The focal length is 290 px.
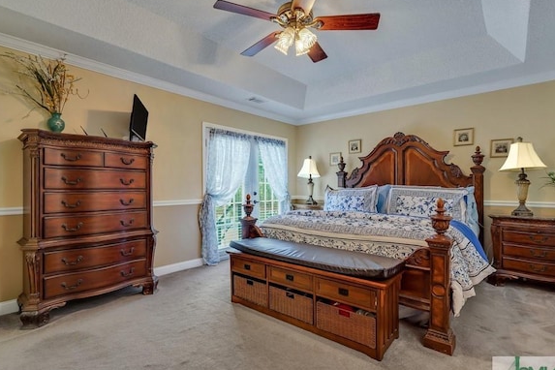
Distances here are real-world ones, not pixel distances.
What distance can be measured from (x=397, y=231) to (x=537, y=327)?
1348mm

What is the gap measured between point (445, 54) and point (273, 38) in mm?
2327

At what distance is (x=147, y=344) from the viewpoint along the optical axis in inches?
85.0

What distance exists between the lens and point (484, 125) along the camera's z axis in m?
3.93

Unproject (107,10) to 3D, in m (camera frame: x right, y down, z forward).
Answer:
(-1.60, -1.64, 2.75)

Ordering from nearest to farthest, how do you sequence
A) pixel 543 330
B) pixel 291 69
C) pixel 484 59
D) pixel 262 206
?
pixel 543 330
pixel 484 59
pixel 291 69
pixel 262 206

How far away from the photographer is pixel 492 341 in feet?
6.92

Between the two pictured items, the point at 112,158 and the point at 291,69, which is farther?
the point at 291,69

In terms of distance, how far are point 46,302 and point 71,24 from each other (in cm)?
246

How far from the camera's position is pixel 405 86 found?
3.97 m

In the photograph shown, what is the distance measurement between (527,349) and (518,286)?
1642 millimetres

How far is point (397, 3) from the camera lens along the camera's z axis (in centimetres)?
282

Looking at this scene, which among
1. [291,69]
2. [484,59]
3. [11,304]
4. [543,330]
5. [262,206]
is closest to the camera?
[543,330]

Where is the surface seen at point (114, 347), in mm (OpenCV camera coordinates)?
(-1220, 1219, 2126)

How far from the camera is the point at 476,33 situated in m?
3.14

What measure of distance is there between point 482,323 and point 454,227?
88cm

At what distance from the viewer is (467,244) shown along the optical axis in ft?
8.79

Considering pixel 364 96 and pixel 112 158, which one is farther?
pixel 364 96

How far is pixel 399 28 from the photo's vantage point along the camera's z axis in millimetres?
3194

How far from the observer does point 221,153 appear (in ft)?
14.9

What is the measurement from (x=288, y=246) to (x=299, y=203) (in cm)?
321

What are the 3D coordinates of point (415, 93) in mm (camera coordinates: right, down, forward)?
(2034, -1349, 4219)

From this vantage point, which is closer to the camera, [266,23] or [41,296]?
[41,296]
